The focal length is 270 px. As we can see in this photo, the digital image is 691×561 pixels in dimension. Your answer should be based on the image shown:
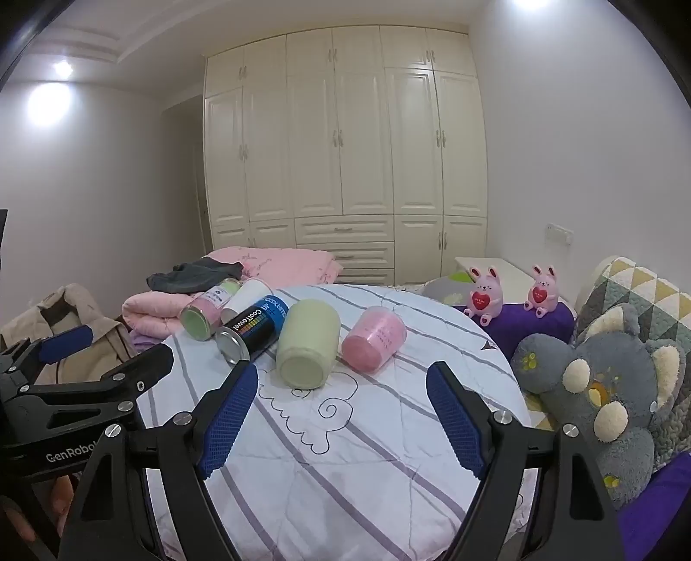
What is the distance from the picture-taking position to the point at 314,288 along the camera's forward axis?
23.24 inches

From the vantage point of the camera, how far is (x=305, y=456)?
206 mm

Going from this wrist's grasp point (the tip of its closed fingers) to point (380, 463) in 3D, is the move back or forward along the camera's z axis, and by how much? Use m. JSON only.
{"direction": "forward", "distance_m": 0.065}

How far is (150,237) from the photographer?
7.864ft

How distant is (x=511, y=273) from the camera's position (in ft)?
4.560

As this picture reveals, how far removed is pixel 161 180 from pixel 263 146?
1651 millimetres

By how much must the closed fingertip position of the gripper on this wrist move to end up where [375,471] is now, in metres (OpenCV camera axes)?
(0.028, 0.110, 0.058)

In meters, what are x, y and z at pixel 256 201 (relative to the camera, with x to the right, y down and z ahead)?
(-0.700, -0.786, 2.039)

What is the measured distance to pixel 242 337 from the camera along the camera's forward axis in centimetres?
32.1

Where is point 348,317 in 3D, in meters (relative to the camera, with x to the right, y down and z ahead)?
(0.014, 0.037, 0.461)

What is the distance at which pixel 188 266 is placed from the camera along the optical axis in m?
1.188

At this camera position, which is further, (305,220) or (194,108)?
(194,108)

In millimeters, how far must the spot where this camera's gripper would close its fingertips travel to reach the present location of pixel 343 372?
200

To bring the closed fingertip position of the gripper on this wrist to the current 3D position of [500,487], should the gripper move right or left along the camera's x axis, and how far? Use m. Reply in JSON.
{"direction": "right", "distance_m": 0.039}

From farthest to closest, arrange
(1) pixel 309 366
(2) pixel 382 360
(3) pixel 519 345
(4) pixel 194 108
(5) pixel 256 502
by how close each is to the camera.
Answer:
(4) pixel 194 108, (3) pixel 519 345, (2) pixel 382 360, (1) pixel 309 366, (5) pixel 256 502

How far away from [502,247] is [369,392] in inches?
73.28

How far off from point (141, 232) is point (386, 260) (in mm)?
2586

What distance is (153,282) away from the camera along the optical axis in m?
1.062

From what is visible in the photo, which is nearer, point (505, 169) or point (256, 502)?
point (256, 502)

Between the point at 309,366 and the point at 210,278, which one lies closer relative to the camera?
the point at 309,366

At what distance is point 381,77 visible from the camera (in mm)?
1540

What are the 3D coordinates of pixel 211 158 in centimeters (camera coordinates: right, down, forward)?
(-113.5, -121.0, 191.4)

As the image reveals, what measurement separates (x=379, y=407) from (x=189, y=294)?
104.0 cm

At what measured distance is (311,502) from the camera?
0.161 m

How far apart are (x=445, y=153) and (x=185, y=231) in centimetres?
317.2

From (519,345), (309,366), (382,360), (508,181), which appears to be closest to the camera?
(309,366)

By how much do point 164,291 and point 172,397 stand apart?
0.979 metres
